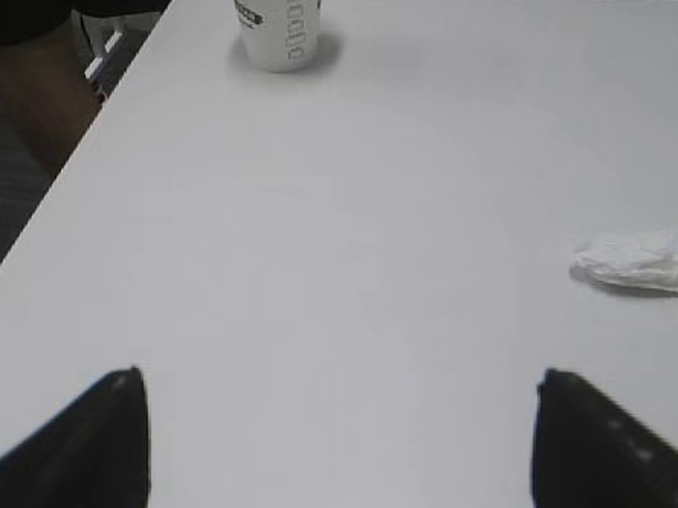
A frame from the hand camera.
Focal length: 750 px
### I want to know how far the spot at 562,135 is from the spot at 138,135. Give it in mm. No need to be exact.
314 millimeters

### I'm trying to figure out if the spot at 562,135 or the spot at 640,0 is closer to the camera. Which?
The spot at 562,135

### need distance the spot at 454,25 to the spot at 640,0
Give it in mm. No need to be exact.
174 millimeters

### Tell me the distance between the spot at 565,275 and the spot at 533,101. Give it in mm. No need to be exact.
176 millimeters

